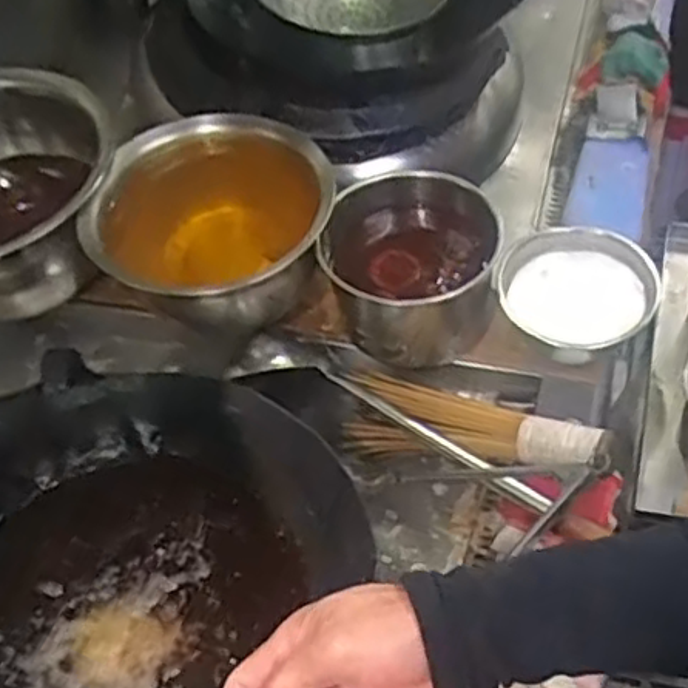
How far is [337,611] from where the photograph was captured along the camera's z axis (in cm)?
42.2

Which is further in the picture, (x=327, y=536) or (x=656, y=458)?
(x=656, y=458)

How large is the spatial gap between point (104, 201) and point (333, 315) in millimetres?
269

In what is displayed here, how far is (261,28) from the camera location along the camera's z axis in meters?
1.16

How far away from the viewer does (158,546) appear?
82.1cm

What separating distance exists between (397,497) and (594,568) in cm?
50.1

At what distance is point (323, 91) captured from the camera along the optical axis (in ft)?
3.88

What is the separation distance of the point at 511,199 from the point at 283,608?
0.75 m

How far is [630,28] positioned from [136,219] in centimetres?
71.9

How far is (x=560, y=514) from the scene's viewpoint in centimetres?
76.5

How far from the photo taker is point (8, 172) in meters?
1.16

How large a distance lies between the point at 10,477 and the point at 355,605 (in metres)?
0.55

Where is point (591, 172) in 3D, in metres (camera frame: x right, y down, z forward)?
(0.310, -0.213, 1.071)

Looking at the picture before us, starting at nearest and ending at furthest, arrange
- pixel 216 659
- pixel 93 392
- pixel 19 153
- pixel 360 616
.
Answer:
pixel 360 616 < pixel 216 659 < pixel 93 392 < pixel 19 153

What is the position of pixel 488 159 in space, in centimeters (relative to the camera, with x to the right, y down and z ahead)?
(21.0, -26.2, 125.4)

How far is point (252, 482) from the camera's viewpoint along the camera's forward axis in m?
0.82

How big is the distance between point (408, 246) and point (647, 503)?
0.39 m

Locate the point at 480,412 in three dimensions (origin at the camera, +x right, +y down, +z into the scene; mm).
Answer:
(139, 70, 864)

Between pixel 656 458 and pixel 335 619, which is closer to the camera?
pixel 335 619

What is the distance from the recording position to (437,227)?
3.305ft

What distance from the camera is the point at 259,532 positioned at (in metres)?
0.81

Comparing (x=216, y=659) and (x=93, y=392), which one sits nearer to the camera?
(x=216, y=659)

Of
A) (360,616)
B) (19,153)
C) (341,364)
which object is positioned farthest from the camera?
(19,153)
